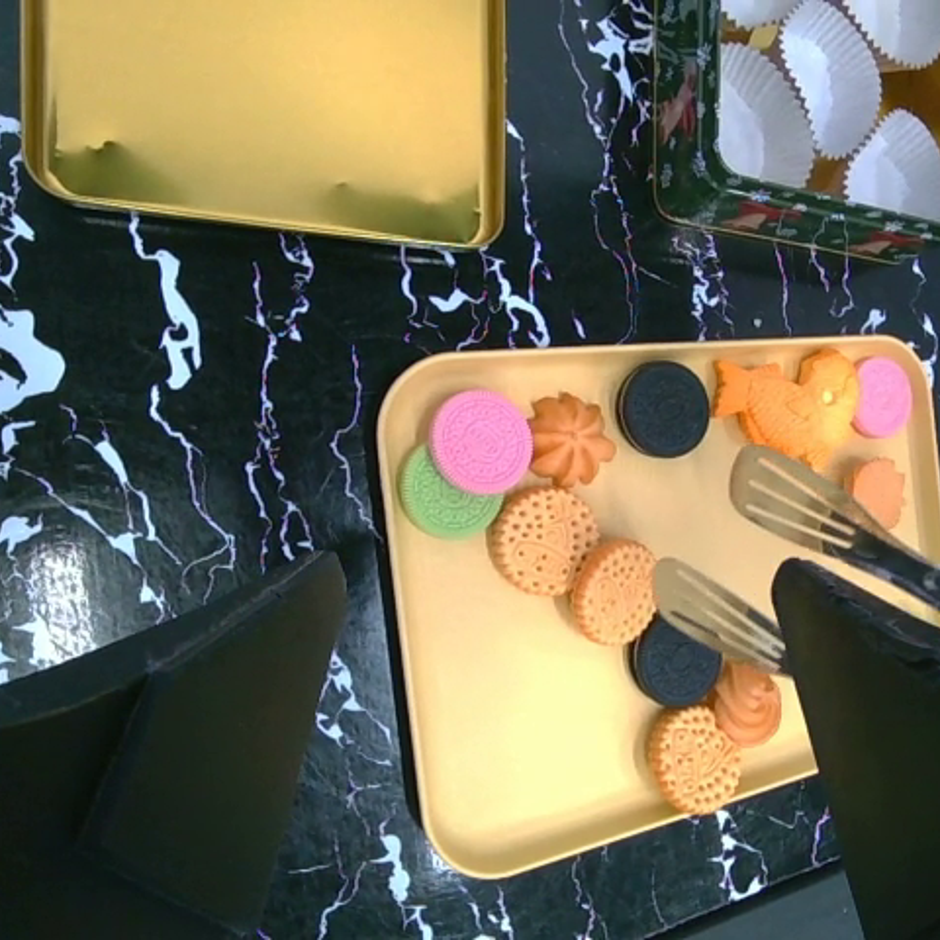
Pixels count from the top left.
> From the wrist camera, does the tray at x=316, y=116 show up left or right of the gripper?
Left.
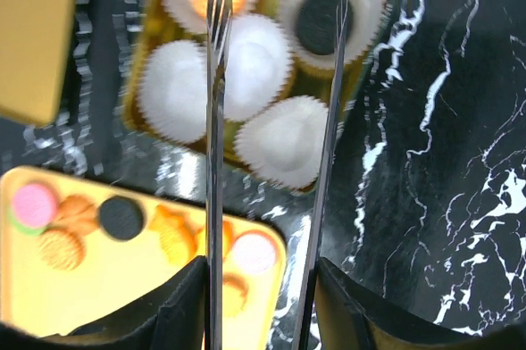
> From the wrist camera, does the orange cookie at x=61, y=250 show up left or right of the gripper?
Left.
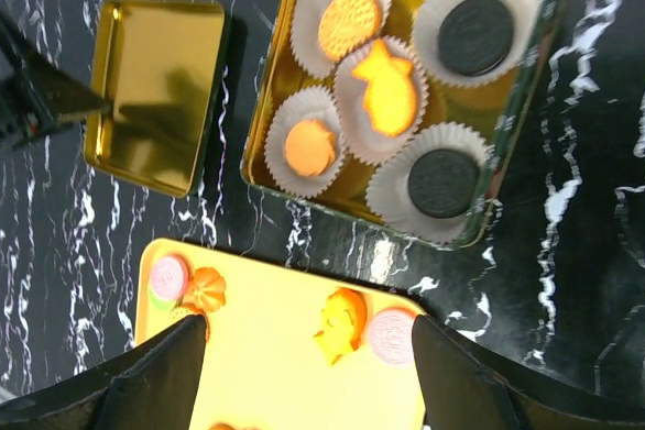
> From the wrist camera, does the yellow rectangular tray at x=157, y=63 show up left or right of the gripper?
Left.
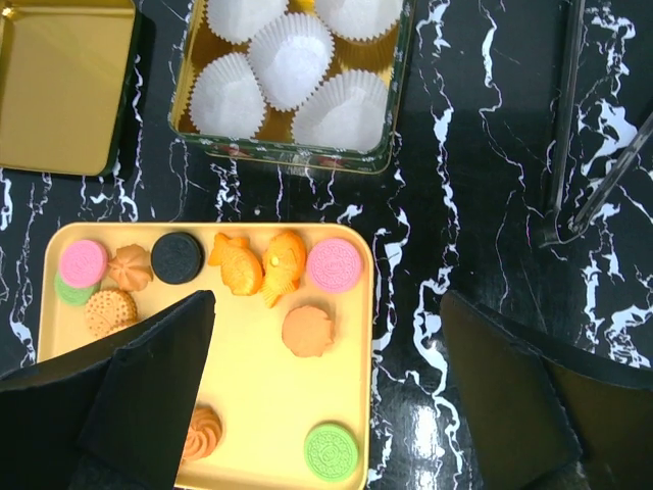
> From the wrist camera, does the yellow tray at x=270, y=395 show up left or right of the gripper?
Left.
